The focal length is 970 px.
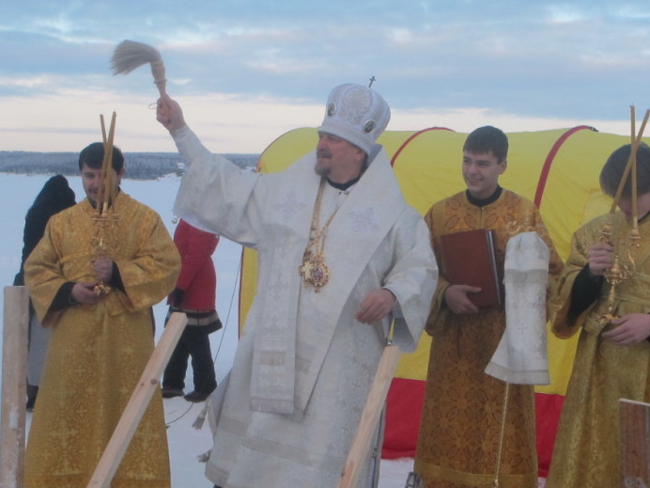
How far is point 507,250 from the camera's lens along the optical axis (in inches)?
154

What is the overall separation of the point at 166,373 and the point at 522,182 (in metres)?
3.27

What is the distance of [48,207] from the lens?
6.61m

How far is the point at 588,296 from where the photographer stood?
12.0 ft

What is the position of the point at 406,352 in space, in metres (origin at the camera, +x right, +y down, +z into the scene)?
(0.31, 0.41, 3.69)

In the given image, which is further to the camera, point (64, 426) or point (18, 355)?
point (64, 426)

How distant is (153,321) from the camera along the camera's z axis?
4.55 metres

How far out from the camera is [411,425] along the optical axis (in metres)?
6.23

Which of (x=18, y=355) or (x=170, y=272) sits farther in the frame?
(x=170, y=272)

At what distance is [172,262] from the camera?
14.4 feet

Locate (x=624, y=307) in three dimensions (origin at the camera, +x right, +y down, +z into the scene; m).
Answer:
(1.13, 0.24, 3.67)

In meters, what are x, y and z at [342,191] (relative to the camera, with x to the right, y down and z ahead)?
(0.07, -0.21, 3.78)

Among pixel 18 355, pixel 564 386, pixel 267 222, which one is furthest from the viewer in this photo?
pixel 564 386

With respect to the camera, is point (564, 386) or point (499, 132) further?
point (564, 386)

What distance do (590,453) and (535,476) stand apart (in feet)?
1.95

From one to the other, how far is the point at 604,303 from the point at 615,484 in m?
0.68

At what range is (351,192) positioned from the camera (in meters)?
3.75

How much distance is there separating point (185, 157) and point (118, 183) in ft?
2.66

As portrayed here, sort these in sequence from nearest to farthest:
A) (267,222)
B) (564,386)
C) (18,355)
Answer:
1. (18,355)
2. (267,222)
3. (564,386)

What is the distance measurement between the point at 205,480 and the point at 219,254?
45.0ft

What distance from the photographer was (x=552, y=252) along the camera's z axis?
416 cm

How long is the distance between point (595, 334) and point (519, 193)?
247cm

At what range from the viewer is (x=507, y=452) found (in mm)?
4241
